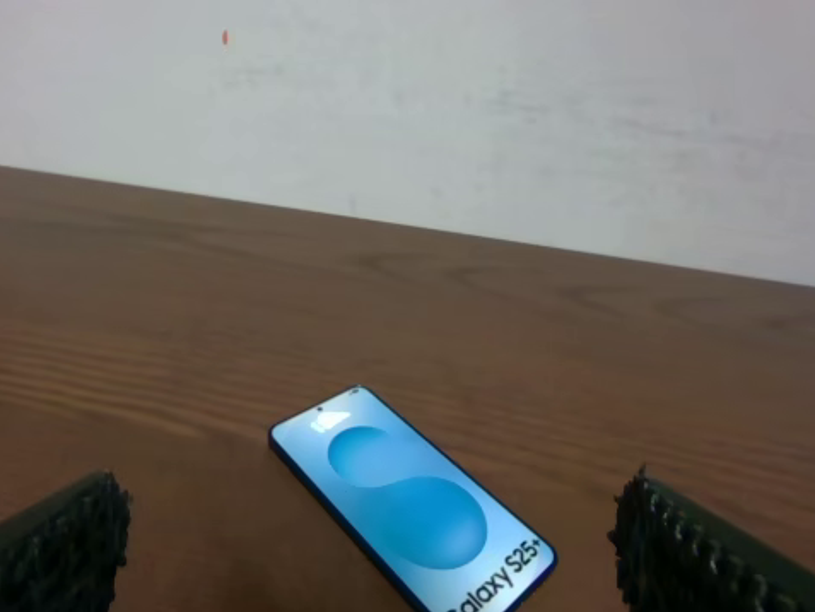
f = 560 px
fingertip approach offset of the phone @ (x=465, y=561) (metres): 0.112
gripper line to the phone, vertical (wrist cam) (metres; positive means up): -0.151
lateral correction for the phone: right
